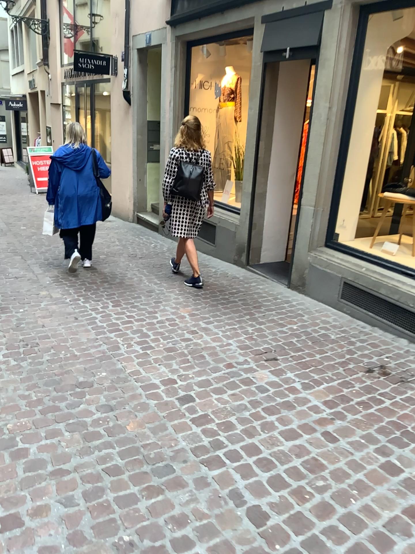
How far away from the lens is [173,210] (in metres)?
4.47

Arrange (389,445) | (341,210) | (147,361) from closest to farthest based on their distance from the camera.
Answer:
1. (389,445)
2. (147,361)
3. (341,210)

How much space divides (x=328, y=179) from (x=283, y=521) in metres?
2.99

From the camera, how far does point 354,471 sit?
2061 millimetres

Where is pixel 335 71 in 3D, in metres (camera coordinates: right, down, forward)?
(1.07, -1.66, 3.86)

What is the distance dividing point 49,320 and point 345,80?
313 cm

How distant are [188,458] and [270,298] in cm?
234

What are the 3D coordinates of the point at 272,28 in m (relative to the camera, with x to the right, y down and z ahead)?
(0.62, -2.28, 4.34)

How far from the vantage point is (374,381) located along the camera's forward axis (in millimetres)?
2834

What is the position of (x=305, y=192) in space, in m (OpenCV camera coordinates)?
(0.90, -0.72, 4.22)

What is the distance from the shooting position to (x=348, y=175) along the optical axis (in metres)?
4.19

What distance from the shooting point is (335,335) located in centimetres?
351

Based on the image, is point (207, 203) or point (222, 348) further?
point (207, 203)

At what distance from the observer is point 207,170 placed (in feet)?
14.5

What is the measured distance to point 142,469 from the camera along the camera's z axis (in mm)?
2045

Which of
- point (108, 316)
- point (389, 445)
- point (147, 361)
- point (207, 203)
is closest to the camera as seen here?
point (389, 445)

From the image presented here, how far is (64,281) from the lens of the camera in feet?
15.3

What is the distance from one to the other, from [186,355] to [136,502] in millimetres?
1364

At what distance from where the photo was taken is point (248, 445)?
2229mm

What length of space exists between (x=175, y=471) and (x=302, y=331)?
1831 mm

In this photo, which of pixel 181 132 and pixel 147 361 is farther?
pixel 181 132

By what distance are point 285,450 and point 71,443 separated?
1.02 metres

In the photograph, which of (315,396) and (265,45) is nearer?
(315,396)
